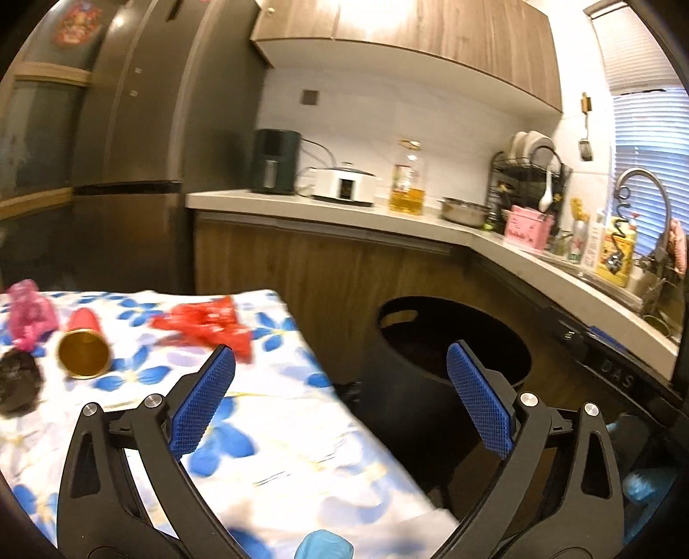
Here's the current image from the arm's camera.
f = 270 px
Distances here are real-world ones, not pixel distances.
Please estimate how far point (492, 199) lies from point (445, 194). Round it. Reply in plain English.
As the crow flies, point (492, 199) to point (445, 194) is 29 centimeters.
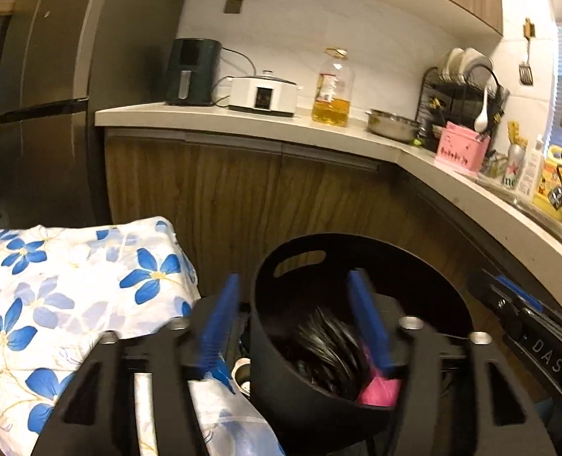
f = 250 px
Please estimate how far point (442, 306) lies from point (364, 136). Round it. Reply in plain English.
As the crow flies, point (442, 306) to point (364, 136) is 62 centimeters.
